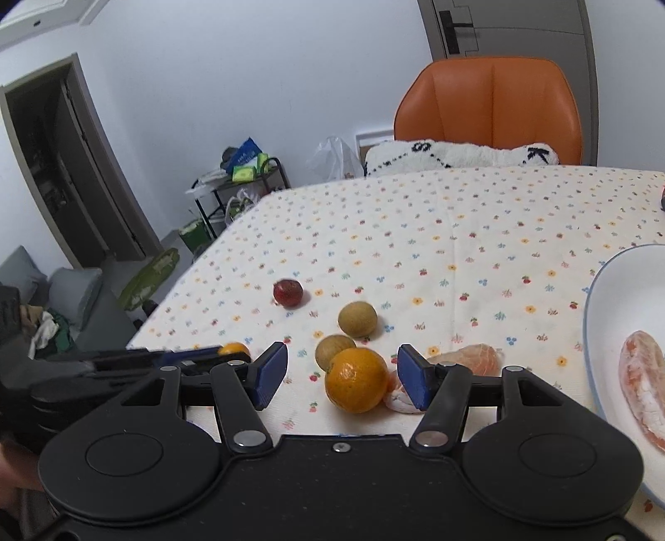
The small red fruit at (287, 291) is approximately 1.0 inches in width.
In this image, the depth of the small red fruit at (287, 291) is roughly 10.2 inches.
